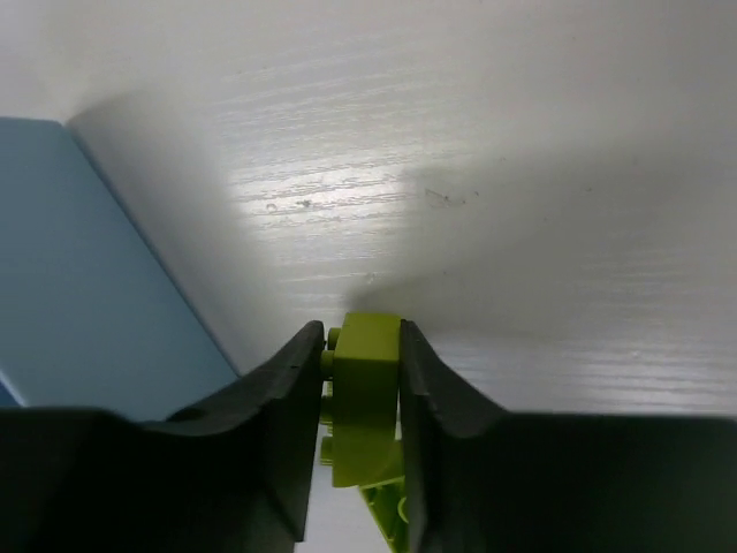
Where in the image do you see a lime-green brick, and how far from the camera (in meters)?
(367, 404), 0.127 meters

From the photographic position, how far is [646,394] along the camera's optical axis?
14.7 centimetres

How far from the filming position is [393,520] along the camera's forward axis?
6.00 inches

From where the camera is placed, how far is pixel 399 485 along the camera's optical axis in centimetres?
15.5

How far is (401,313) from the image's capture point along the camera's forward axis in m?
0.159

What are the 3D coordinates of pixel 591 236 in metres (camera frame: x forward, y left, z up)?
(0.138, -0.065, 0.011)

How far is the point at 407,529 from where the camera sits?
6.04 inches

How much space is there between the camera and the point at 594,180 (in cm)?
13.3

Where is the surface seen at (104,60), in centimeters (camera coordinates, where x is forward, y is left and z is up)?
(16.0, 9.8, 7.6)

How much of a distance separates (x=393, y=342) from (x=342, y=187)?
55 mm

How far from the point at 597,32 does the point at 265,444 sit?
0.132 meters

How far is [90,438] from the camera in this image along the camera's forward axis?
34 millimetres

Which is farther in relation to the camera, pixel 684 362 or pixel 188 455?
pixel 684 362

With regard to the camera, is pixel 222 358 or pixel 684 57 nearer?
pixel 684 57

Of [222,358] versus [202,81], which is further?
[222,358]

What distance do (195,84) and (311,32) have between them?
0.045 metres

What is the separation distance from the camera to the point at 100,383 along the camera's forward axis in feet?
0.429

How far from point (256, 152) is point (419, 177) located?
5.7 cm
